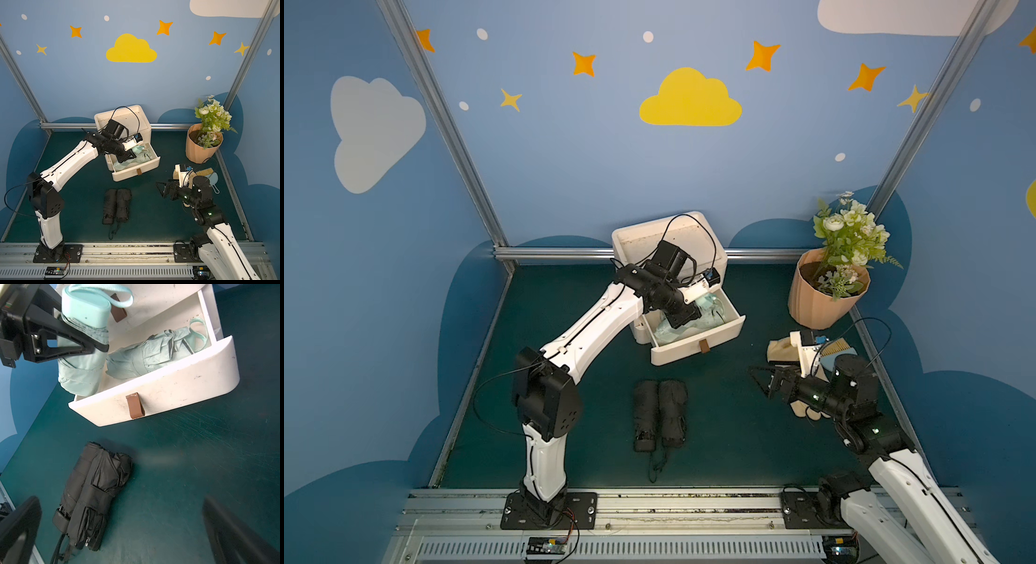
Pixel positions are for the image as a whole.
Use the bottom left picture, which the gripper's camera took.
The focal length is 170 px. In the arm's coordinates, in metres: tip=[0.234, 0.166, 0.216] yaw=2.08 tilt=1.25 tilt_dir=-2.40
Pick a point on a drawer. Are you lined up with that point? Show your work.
Drawer: pixel (177, 387)
Going straight down, the gripper lands at: (207, 547)
Gap right in the picture ≈ 0.038 m, after correcting for the viewing angle (in raw pixels, the point is left of the landing spot)
Gap up in the picture ≈ 0.167 m
Picture right, in the arm's axes = (cos(yaw), sin(yaw)) = (cos(2.08), sin(2.08)) = (-0.487, 0.873)
Picture up, in the arm's axes = (-sin(yaw), cos(yaw)) = (-0.873, -0.487)
Move = gap right · picture right + gap up · picture up = 0.038 · (-0.487, 0.873) + 0.167 · (-0.873, -0.487) = (-0.164, -0.048) m
New position = tip + move = (0.234, 0.166) + (-0.164, -0.048) = (0.070, 0.118) m
Length of the move = √((-0.164)² + (-0.048)²) = 0.171 m
Lined up (within 0.02 m)? 0.171 ≥ 0.02, so no
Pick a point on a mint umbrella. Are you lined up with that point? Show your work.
Mint umbrella: pixel (82, 374)
Going straight down, the gripper lands at: (207, 547)
Gap right in the picture ≈ -0.084 m
Gap up in the picture ≈ 0.199 m
Picture right, in the arm's axes = (cos(yaw), sin(yaw)) = (cos(2.08), sin(2.08)) = (-0.487, 0.873)
Picture up, in the arm's axes = (-sin(yaw), cos(yaw)) = (-0.873, -0.487)
Move = gap right · picture right + gap up · picture up = -0.084 · (-0.487, 0.873) + 0.199 · (-0.873, -0.487) = (-0.133, -0.170) m
New position = tip + move = (0.234, 0.166) + (-0.133, -0.170) = (0.101, -0.004) m
Length of the move = √((-0.133)² + (-0.170)²) = 0.216 m
Lined up (within 0.02 m)? 0.216 ≥ 0.02, so no
